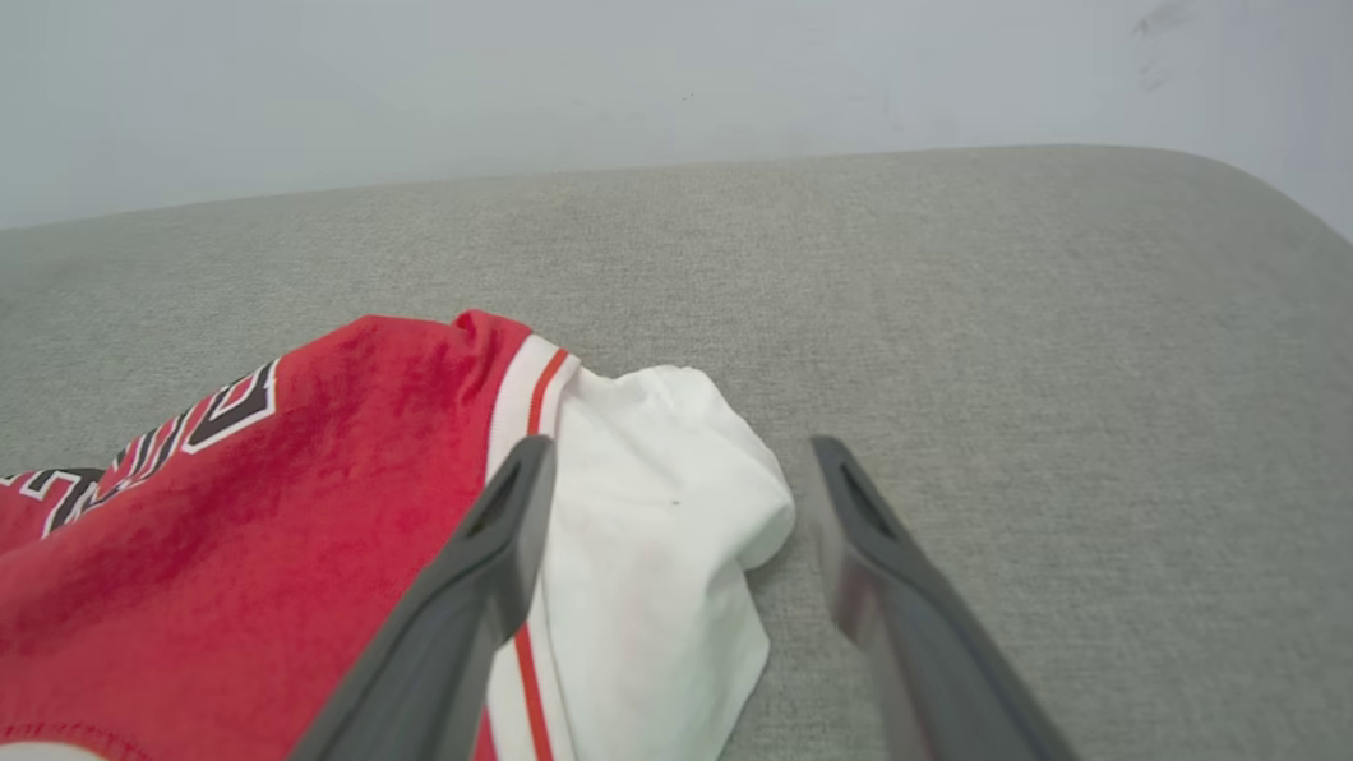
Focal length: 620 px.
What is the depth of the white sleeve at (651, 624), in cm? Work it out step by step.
True span: about 5.7 cm
Edge pixels: (546, 615), (765, 634)
Apparent span = sqrt((765 - 546)^2 + (634 - 615)^2) = 220 px
Distance = focal length * true span / apparent span = 620 * 5.7 / 220 = 16.1 cm
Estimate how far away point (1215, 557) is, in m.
0.17
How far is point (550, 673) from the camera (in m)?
0.15
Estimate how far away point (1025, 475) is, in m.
0.19
